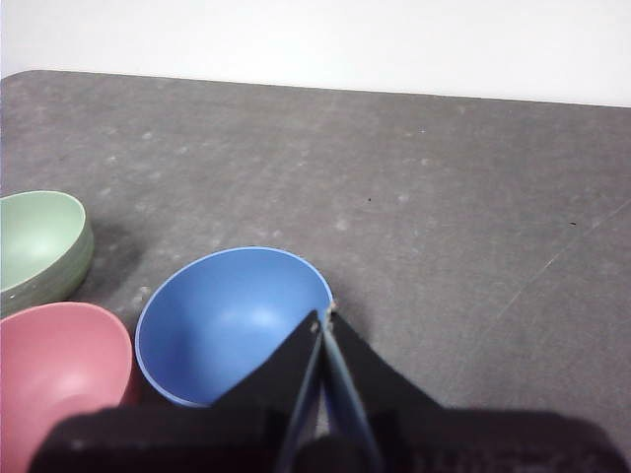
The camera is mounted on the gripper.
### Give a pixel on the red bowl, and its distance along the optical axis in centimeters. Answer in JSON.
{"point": [59, 364], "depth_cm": 38.6}

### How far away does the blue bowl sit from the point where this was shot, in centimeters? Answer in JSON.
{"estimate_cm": 40.2}

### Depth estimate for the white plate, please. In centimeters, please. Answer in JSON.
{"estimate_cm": null}

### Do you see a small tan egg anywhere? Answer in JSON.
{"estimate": false}

